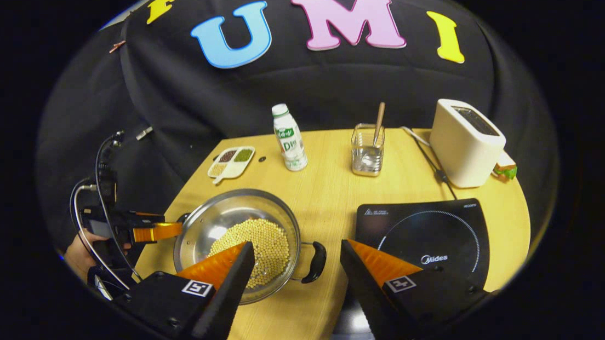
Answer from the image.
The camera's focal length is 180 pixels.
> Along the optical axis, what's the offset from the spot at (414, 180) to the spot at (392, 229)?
-12.4 cm
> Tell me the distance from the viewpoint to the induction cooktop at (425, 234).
22.5 cm
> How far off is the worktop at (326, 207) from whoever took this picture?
38.7 cm
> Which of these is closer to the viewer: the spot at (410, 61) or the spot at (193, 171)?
the spot at (410, 61)
